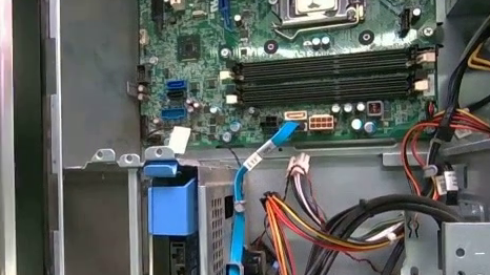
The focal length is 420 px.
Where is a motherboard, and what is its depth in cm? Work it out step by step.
Location: (277, 21)
Edge pixels: (140, 34), (437, 34)
Apparent span = 437 - 140 = 297 px
Actual span ≈ 24.4 cm
Depth = focal length · actual span / apparent span = 420 · 24.4 / 297 = 34.5 cm
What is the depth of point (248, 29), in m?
0.354
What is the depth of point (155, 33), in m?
0.379
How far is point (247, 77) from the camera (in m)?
0.348
